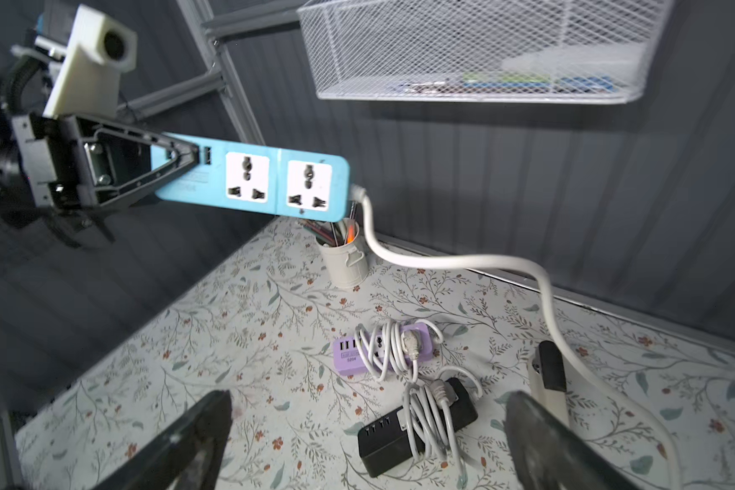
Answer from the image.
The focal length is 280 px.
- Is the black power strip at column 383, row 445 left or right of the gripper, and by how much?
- Probably 1.6 centimeters right.
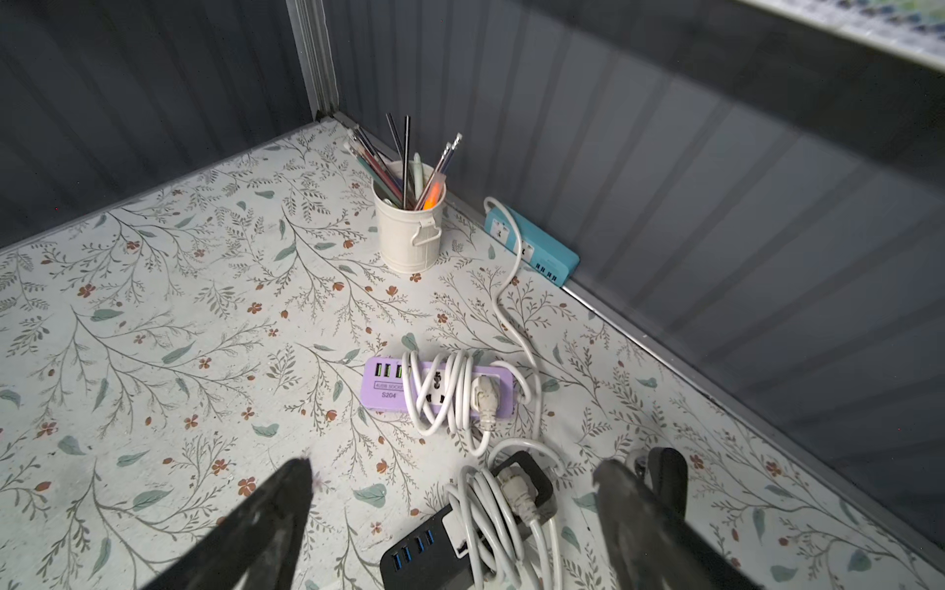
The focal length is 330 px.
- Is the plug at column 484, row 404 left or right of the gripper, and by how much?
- Probably 2.2 centimeters right.
